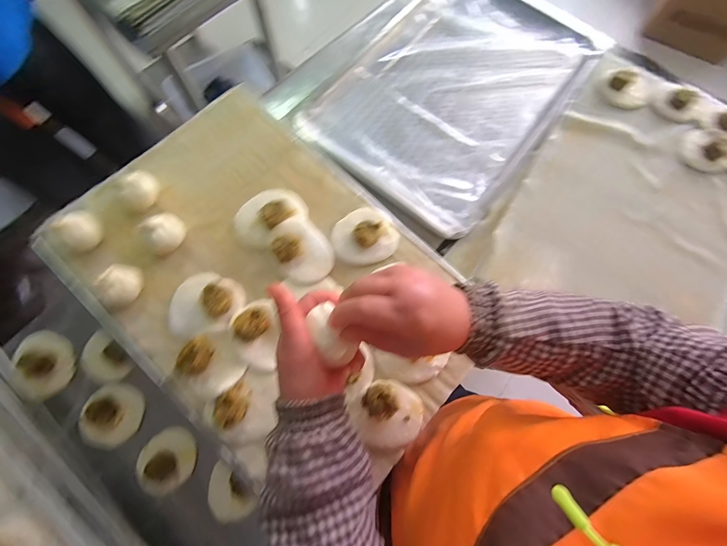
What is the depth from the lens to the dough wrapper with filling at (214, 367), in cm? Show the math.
Edge pixels: (179, 384), (230, 347)
Actual size across the line of sight: about 8.2 cm
Size in pixels = sqrt((230 - 179)^2 + (384 - 347)^2) = 63 px
Focal length: about 310 px
Depth = focal length * actual size / size in pixels = 310 * 8.2 / 63 = 40.3 cm
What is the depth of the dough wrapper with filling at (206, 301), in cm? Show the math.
Edge pixels: (169, 305), (244, 305)
Actual size across the line of sight: about 10.5 cm
Size in pixels = 244 - 169 = 75 px
Depth = focal length * actual size / size in pixels = 310 * 10.5 / 75 = 43.4 cm
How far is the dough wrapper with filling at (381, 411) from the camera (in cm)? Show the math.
Edge pixels: (347, 408), (425, 408)
Actual size across the line of sight: about 10.1 cm
Size in pixels = 425 - 347 = 78 px
Depth = focal length * actual size / size in pixels = 310 * 10.1 / 78 = 40.1 cm
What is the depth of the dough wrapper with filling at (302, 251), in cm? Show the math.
Edge pixels: (287, 219), (318, 282)
Actual size across the line of sight: about 10.3 cm
Size in pixels = sqrt((318 - 287)^2 + (282 - 219)^2) = 70 px
Depth = focal length * actual size / size in pixels = 310 * 10.3 / 70 = 45.6 cm
